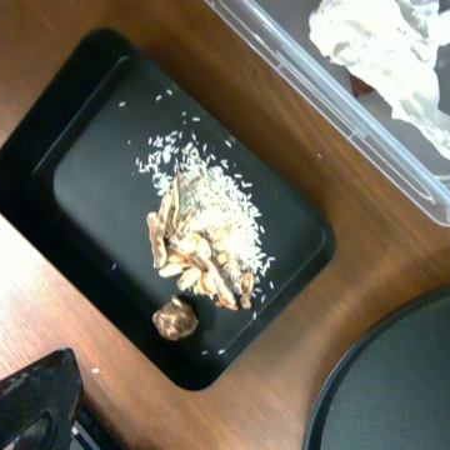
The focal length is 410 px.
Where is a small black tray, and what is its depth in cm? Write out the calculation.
Pixel: (68, 188)
Edges: (40, 99), (270, 321)
Span in the image = √((270 − 40)² + (321 − 99)²) = 320 px
True span ≈ 27.7 cm
Depth = focal length × true span / span in the image = 410 × 27.7 / 320 = 35.5 cm
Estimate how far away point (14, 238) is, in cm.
39.5
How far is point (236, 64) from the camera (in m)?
0.354
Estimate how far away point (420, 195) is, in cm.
33.8
